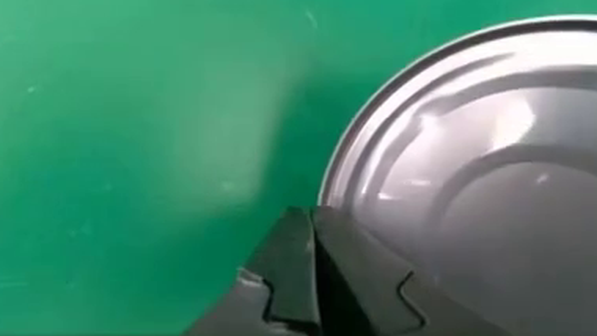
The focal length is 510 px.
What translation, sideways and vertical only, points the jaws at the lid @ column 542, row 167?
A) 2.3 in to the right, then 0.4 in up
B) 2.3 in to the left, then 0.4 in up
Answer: A)
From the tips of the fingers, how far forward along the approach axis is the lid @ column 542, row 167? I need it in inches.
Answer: 0.6 in
